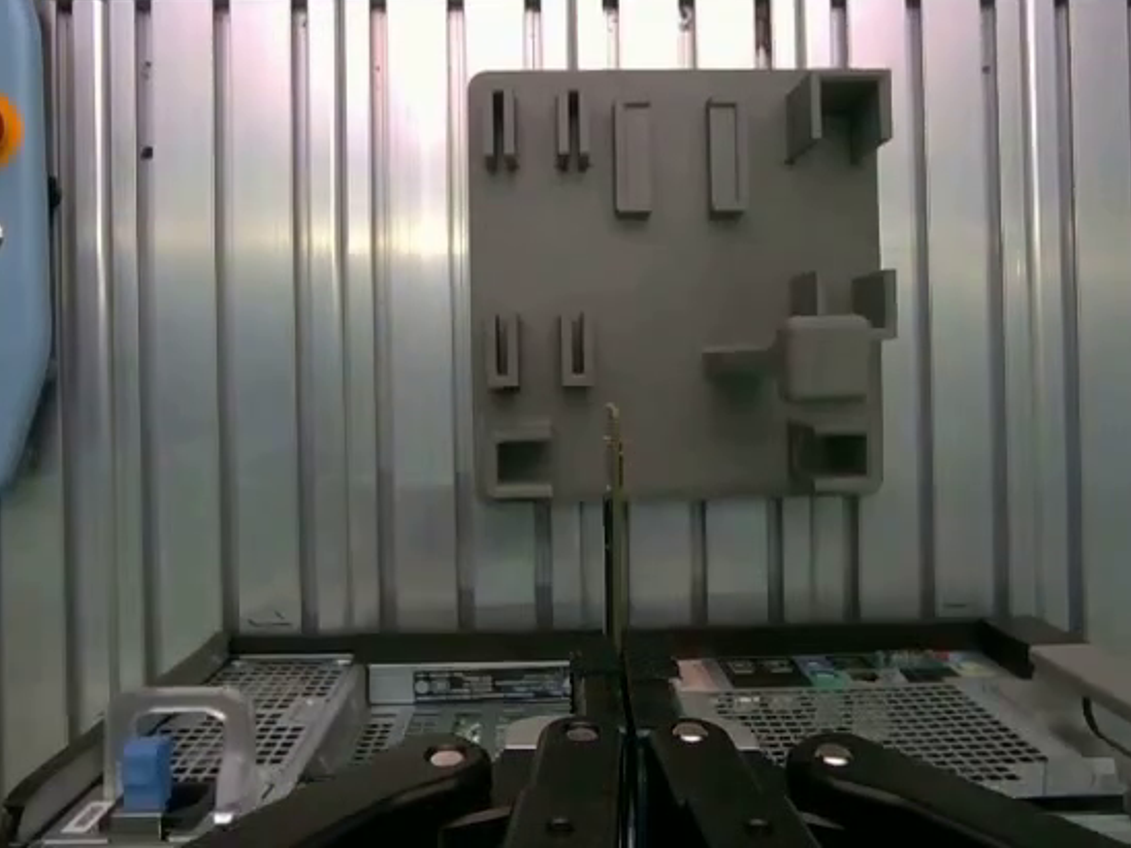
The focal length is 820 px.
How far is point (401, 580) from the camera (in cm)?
41.4
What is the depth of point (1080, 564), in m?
0.422
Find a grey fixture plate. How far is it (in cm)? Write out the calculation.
Location: (673, 223)
Edges: (679, 74), (682, 497)
Apparent span = sqrt((682 - 679)**2 + (497 - 74)**2) = 423 px
Real span ~ 21.4 cm
Distance = focal length * real span / apparent span = 820 * 21.4 / 423 = 41.5 cm
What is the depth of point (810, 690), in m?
0.356
